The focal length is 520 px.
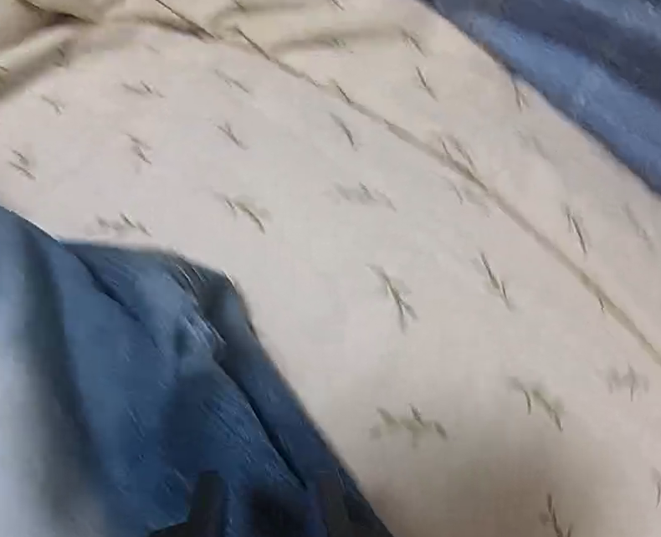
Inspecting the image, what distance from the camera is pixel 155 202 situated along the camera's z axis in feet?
0.698

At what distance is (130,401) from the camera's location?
13.1cm

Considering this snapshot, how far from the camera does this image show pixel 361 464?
0.157m

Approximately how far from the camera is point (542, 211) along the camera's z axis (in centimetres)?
23.2

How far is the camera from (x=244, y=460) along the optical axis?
0.437 feet

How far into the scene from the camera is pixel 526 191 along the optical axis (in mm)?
237

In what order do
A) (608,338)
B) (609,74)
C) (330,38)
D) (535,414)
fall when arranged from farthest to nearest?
(330,38), (609,74), (608,338), (535,414)

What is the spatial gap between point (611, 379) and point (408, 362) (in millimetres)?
90

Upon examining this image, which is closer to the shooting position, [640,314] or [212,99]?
[640,314]

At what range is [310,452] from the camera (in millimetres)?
149

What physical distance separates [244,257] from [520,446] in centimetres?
12.6

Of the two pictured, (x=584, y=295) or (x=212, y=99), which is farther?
(x=212, y=99)

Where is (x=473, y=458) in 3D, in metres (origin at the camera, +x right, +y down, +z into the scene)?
(0.051, 0.063, 0.163)

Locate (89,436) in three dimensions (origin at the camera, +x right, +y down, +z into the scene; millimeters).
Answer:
(-65, 45, 124)

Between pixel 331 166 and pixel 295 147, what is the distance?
2.1 cm

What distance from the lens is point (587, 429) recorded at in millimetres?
174

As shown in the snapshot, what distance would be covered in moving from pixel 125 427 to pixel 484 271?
0.152 meters
